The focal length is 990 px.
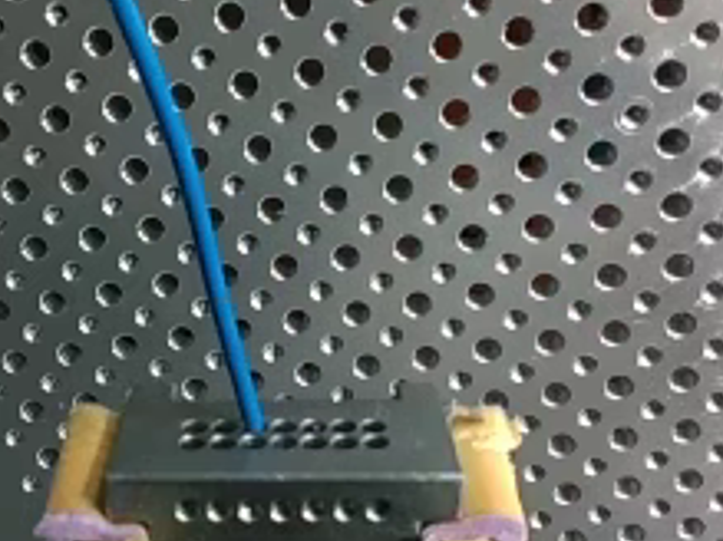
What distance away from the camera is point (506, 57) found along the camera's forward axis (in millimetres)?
292

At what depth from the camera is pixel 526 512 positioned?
35.8cm

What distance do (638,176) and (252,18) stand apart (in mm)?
125

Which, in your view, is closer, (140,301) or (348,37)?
(348,37)

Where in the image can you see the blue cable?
[186,156]

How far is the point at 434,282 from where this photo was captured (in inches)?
12.61

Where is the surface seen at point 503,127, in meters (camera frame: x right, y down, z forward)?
(0.042, -0.042, 0.300)

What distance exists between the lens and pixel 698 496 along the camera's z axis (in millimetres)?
351

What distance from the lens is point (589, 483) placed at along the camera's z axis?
1.147 feet

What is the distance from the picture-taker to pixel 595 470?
13.82 inches

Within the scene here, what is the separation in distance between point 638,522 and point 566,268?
0.102m

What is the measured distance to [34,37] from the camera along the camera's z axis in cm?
29.0

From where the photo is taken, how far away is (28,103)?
298mm

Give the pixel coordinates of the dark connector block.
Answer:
[278, 466]

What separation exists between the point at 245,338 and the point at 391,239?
2.38 inches

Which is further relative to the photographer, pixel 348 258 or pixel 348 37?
pixel 348 258

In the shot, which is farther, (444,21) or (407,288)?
(407,288)

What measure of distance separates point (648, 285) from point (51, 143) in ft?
0.627

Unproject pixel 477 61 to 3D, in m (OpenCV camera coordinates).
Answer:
(0.033, -0.060, 0.293)
